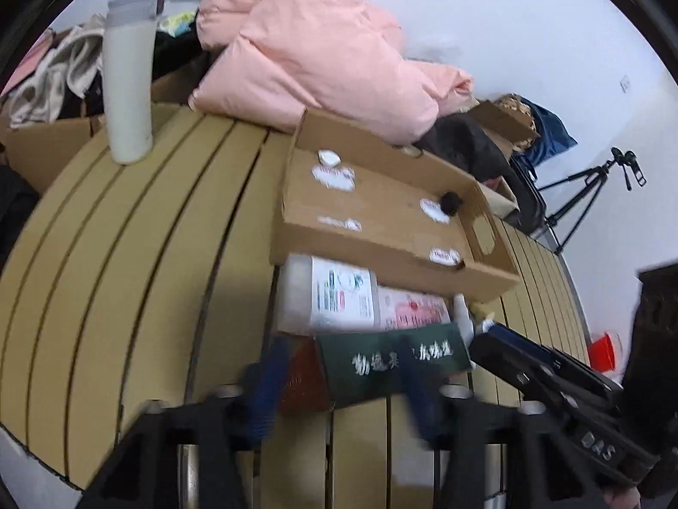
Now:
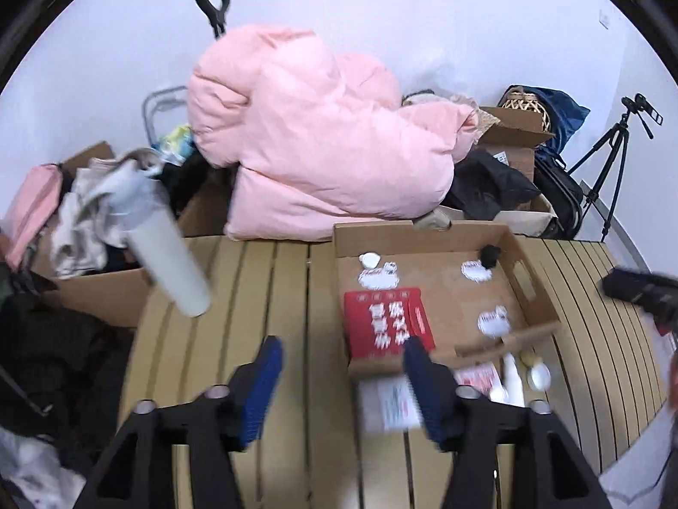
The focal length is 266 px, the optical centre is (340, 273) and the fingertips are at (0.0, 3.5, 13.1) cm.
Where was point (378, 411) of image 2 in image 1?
[306, 292]
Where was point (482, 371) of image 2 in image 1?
[431, 301]
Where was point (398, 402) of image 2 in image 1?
[333, 290]
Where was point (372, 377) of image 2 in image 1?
[307, 253]
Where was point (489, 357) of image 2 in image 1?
[440, 289]
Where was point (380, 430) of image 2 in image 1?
[304, 315]
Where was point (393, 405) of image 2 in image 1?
[326, 292]
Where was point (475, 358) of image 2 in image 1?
[427, 279]
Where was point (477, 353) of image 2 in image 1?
[432, 268]
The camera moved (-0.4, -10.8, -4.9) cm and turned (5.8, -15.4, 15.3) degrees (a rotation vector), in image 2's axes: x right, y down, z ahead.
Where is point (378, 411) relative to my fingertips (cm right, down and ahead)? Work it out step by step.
Same point in image 1: (306, 292)
Lens distortion: too large to triangulate
Estimated depth ~ 24.4 cm
Right of the camera ~ 3.8 cm
Down from the camera ~ 14.2 cm
From the fingertips = (right, down, depth) - fingertips = (3.8, 14.2, 24.4) - (0.0, 3.5, 13.1) = (3.8, 10.7, 11.3) cm
If I closed now, would that point be between the fingertips? no
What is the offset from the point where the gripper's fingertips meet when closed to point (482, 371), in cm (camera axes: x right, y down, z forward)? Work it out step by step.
Same point in image 1: (431, 301)
Lens distortion: too large to triangulate
Estimated depth ~ 29.3 cm
Right of the camera ~ 18.5 cm
Down from the camera ~ 12.8 cm
From the fingertips = (right, down, depth) - fingertips = (18.5, 12.8, 29.3) - (0.0, 3.5, 13.1) = (18.5, 9.3, 16.2) cm
If I closed now, would that point be between the fingertips? no
